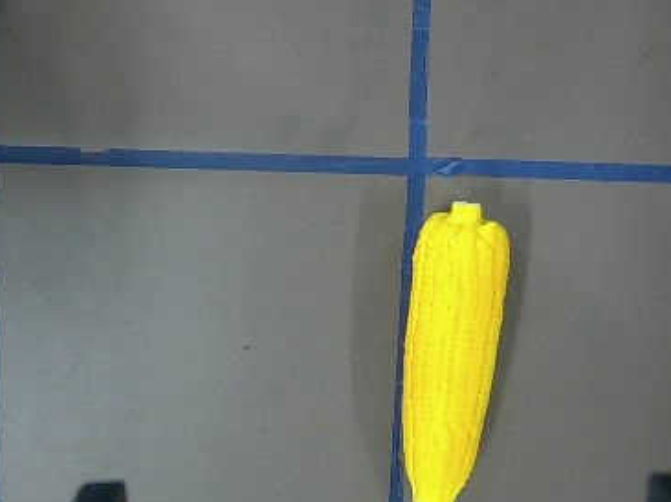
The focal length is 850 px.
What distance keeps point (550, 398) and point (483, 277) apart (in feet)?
0.35

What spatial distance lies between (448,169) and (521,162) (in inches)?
1.60

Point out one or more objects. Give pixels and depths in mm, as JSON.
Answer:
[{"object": "corn", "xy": [455, 361], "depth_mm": 450}]

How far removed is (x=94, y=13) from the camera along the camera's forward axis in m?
0.45

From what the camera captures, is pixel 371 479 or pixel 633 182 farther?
pixel 371 479

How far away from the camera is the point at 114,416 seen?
0.50 m

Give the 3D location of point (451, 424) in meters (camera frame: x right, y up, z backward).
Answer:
(0.062, -0.092, -0.461)

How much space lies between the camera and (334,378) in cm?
49.9

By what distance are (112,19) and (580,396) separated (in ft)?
1.11

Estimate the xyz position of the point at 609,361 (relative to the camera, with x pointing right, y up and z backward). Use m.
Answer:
(0.157, -0.063, -0.497)

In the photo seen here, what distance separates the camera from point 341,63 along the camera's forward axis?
0.46 metres

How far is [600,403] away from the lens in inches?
19.77

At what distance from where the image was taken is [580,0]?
452 mm

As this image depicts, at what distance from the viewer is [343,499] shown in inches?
20.28

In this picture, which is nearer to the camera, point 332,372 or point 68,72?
point 68,72

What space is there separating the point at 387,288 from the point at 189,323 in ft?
0.38

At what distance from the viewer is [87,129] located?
466mm
